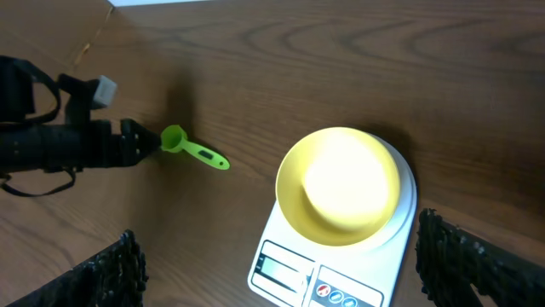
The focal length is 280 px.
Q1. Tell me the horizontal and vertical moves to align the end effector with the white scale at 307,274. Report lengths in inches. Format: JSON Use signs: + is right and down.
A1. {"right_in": 1.6, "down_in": 7.0}

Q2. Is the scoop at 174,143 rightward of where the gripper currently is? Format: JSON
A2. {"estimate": false}

